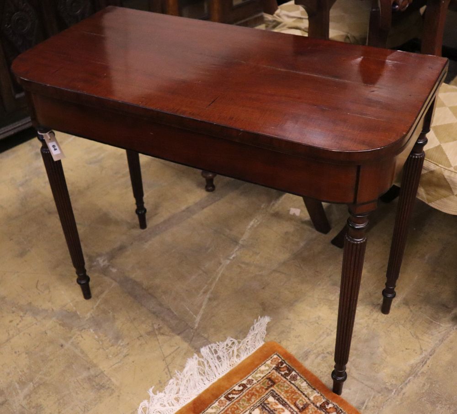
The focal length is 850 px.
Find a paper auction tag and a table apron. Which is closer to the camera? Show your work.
Paper auction tag: pixel (53, 145), depth ≈ 195.8 cm
Table apron: pixel (219, 154), depth ≈ 171.8 cm
Compare the depths: 171.8 < 195.8
Closer: table apron
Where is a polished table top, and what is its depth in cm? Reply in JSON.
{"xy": [240, 116], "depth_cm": 167.5}
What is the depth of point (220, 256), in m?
2.386
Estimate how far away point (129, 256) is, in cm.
240.8
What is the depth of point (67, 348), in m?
2.123
